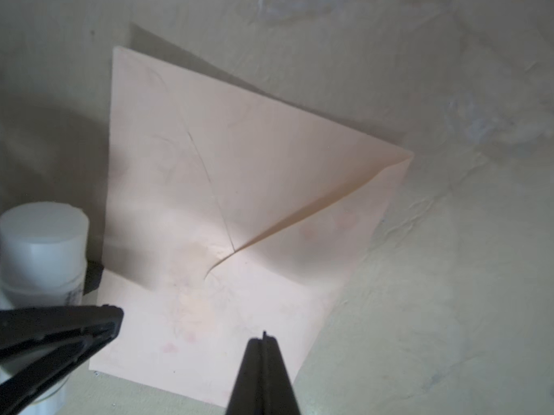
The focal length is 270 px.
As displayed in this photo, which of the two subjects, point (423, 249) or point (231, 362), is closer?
point (423, 249)

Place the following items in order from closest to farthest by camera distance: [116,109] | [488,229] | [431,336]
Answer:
[116,109]
[488,229]
[431,336]

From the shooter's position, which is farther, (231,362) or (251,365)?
(231,362)

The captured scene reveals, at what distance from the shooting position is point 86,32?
0.09 meters

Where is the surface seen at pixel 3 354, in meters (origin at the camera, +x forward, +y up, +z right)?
(0.074, -0.039, -0.079)

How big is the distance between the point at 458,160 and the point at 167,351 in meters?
0.16

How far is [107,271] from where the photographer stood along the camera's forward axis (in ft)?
0.41

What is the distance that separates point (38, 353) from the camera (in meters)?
0.09

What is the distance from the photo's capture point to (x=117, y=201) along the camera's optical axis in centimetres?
11.3

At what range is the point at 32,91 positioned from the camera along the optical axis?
0.10 meters

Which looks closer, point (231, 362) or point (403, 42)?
point (403, 42)

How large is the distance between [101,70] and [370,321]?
0.517ft

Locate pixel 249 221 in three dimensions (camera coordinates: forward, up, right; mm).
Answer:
(118, -6, -13)

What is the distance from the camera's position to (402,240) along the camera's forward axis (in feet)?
0.41

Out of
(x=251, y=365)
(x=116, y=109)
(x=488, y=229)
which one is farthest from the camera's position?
(x=488, y=229)

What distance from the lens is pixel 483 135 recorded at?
4.33 inches

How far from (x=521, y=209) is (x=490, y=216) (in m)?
0.01

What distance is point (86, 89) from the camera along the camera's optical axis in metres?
0.10

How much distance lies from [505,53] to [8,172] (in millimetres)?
198

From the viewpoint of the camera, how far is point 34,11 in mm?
88

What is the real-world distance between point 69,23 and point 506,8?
0.15 meters

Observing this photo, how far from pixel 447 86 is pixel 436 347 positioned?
0.403 feet

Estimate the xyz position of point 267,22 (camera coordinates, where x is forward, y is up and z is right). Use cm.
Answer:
(9.3, 6.0, -0.4)
